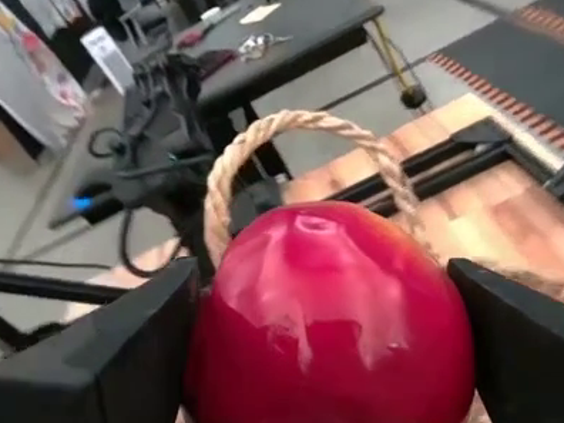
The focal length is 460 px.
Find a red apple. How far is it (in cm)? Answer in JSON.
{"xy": [325, 322], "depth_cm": 7.9}
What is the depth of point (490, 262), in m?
0.472
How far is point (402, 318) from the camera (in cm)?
8.0
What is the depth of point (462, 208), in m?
0.546
